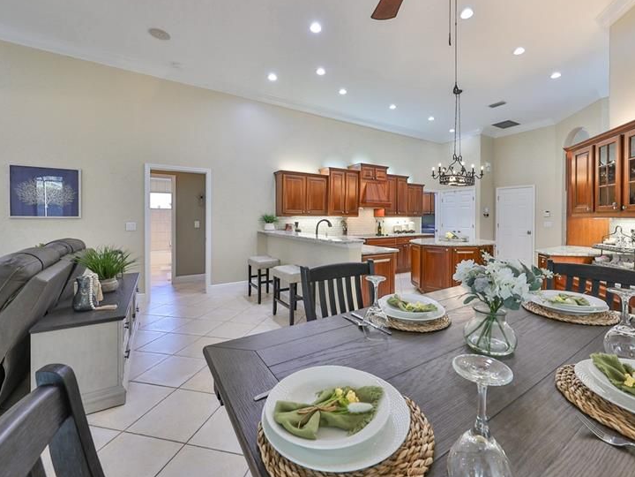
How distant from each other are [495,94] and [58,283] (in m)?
6.43

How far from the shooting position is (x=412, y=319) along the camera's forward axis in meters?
1.42

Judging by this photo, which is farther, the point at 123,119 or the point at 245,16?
the point at 123,119

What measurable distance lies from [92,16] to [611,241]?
6377 millimetres

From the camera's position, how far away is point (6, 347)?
200 cm

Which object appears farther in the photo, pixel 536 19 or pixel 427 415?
pixel 536 19

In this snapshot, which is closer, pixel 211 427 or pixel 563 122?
pixel 211 427

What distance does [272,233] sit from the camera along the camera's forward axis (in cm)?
527

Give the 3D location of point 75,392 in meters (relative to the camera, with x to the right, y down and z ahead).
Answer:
(-0.45, 0.28, 0.62)

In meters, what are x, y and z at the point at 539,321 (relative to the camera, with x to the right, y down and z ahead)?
(1.10, 0.40, 1.46)

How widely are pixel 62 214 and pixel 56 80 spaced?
5.77 ft

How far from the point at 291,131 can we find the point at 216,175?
1.74m

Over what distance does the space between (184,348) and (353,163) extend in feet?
16.6

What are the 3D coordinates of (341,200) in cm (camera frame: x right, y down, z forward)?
(55, -82, 633)

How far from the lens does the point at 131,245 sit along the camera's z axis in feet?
15.5

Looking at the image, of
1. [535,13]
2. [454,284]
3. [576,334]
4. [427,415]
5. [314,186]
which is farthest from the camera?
[314,186]

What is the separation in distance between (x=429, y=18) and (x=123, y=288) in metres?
4.24

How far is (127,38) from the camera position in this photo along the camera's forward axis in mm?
3826

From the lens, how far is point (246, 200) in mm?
5596

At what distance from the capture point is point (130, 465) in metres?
1.82

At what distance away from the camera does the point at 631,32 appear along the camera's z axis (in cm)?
280

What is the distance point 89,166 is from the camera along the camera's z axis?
4.38m

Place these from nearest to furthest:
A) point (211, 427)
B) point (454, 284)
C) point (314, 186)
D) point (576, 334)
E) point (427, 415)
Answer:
point (427, 415) → point (576, 334) → point (211, 427) → point (454, 284) → point (314, 186)
